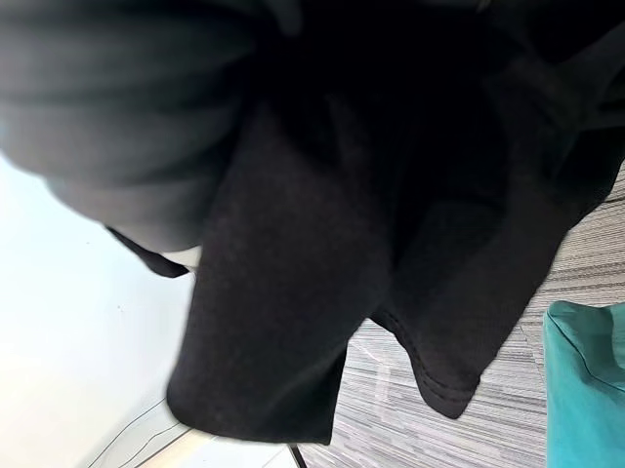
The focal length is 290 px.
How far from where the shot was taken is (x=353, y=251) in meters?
0.063

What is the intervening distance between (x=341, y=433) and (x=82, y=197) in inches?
56.34

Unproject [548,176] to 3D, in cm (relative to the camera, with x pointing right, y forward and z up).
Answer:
(5.6, 6.7, 1.6)

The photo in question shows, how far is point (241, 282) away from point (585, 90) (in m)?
0.086

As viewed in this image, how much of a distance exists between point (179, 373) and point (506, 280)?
82 mm

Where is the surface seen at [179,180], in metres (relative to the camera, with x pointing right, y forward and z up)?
(-0.028, 0.066, 0.014)

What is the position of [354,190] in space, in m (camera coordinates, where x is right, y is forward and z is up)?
(0.010, 0.060, 0.011)

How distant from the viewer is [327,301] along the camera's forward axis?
65 mm

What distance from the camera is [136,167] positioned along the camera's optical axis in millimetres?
61

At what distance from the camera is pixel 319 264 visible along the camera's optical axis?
0.205ft

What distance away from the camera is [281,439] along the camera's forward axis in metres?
0.081

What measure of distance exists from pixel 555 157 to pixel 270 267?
69 mm

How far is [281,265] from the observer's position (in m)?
0.062

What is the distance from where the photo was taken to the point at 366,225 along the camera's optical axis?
62 mm

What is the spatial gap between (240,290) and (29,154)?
0.169ft

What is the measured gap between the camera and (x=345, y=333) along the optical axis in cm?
7.1

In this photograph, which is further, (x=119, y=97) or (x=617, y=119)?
(x=617, y=119)

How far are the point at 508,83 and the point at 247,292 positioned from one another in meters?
0.073

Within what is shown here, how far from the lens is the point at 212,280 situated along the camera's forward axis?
64 millimetres
